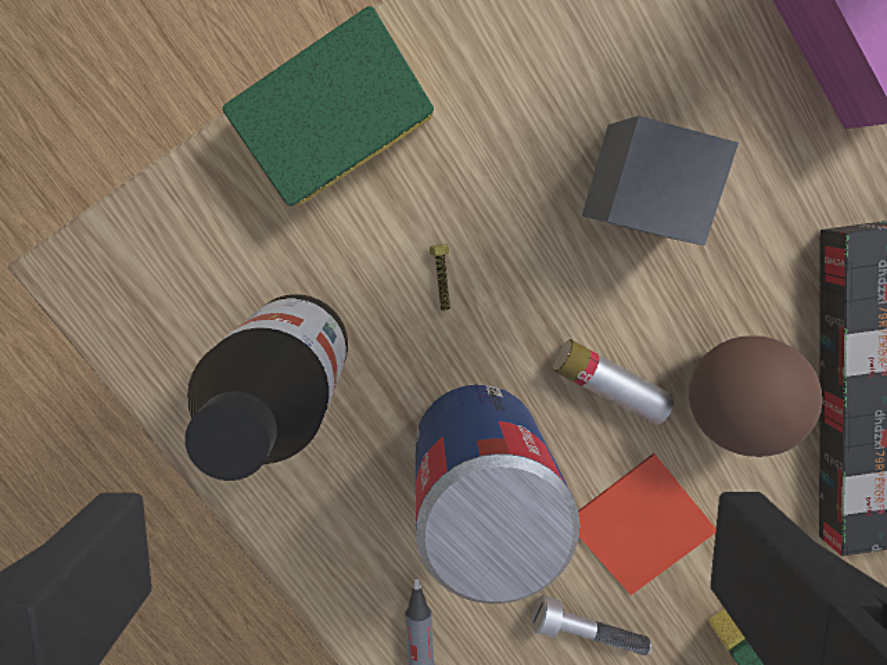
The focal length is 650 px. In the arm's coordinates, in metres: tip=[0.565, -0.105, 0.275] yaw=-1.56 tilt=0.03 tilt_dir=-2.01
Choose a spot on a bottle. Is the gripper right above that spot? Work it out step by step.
Bottle: pixel (265, 387)
Spot straight below the gripper: (419, 294)
Error right in the picture ~ -0.061 m
Error up in the picture ~ -0.014 m
Picture right, in the arm's axes = (cos(yaw), sin(yaw)) = (cos(-1.56), sin(-1.56)) = (0.011, -1.000)
Picture up, in the arm's axes = (-sin(yaw), cos(yaw)) = (1.000, 0.011)
Move = error right * picture right + error up * picture up = -0.061 * (0.011, -1.000) + (-0.014) * (1.000, 0.011) = (-0.015, 0.061) m
New position = tip + move = (0.565, -0.105) + (-0.015, 0.061) = (0.550, -0.044) m
Distance to move = sqrt((-0.015)**2 + 0.061**2) = 0.063 m
Lined up (within 0.02 m)? 0.063 >= 0.02, so no
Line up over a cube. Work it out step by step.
Cube: pixel (660, 179)
Spot straight below the gripper: (419, 294)
Error right in the picture ~ 0.116 m
Error up in the picture ~ 0.065 m
Picture right, in the arm's axes = (cos(yaw), sin(yaw)) = (cos(-1.56), sin(-1.56)) = (0.011, -1.000)
Picture up, in the arm's axes = (-sin(yaw), cos(yaw)) = (1.000, 0.011)
Move = error right * picture right + error up * picture up = 0.116 * (0.011, -1.000) + 0.065 * (1.000, 0.011) = (0.066, -0.115) m
New position = tip + move = (0.565, -0.105) + (0.066, -0.115) = (0.631, -0.220) m
Distance to move = sqrt(0.066**2 + (-0.115)**2) = 0.133 m
Lined up before the move (within 0.02 m)? 0.133 >= 0.02, so no
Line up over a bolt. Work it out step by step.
Bolt: pixel (441, 273)
Spot straight below the gripper: (419, 294)
Error right in the picture ~ 0.012 m
Error up in the picture ~ 0.014 m
Picture right, in the arm's axes = (cos(yaw), sin(yaw)) = (cos(-1.56), sin(-1.56)) = (0.011, -1.000)
Picture up, in the arm's axes = (-sin(yaw), cos(yaw)) = (1.000, 0.011)
Move = error right * picture right + error up * picture up = 0.012 * (0.011, -1.000) + 0.014 * (1.000, 0.011) = (0.014, -0.012) m
New position = tip + move = (0.565, -0.105) + (0.014, -0.012) = (0.579, -0.117) m
Distance to move = sqrt(0.014**2 + (-0.012)**2) = 0.018 m
Lined up before the move (within 0.02 m)? 0.018 < 0.02, so yes
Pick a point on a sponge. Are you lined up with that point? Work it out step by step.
Sponge: pixel (330, 108)
Spot straight below the gripper: (419, 294)
Error right in the picture ~ -0.043 m
Error up in the picture ~ 0.097 m
Picture right, in the arm's axes = (cos(yaw), sin(yaw)) = (cos(-1.56), sin(-1.56)) = (0.011, -1.000)
Picture up, in the arm's axes = (-sin(yaw), cos(yaw)) = (1.000, 0.011)
Move = error right * picture right + error up * picture up = -0.043 * (0.011, -1.000) + 0.097 * (1.000, 0.011) = (0.097, 0.044) m
New position = tip + move = (0.565, -0.105) + (0.097, 0.044) = (0.662, -0.061) m
Distance to move = sqrt(0.097**2 + 0.044**2) = 0.107 m
Lined up (within 0.02 m)? 0.107 >= 0.02, so no
